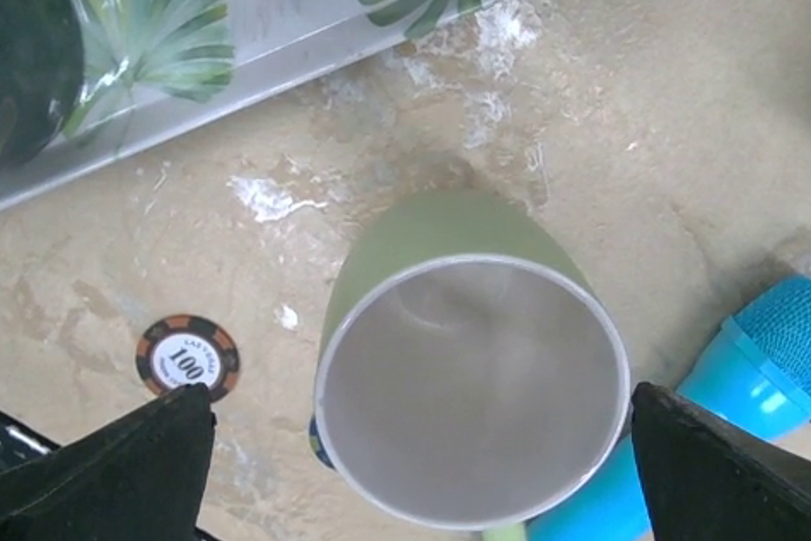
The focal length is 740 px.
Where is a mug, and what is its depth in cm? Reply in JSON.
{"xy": [446, 253], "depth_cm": 17.6}
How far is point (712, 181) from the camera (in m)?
0.274
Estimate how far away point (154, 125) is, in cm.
24.1
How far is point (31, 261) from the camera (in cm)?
27.2
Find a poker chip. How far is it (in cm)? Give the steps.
Pixel: (185, 347)
Edges: (136, 349), (240, 362)
Span in the image = sqrt((240 - 136)^2 + (362 - 349)^2) = 105 px
Real span: about 4.0 cm
Depth = focal length * real span / span in the image = 740 * 4.0 / 105 = 28.2 cm
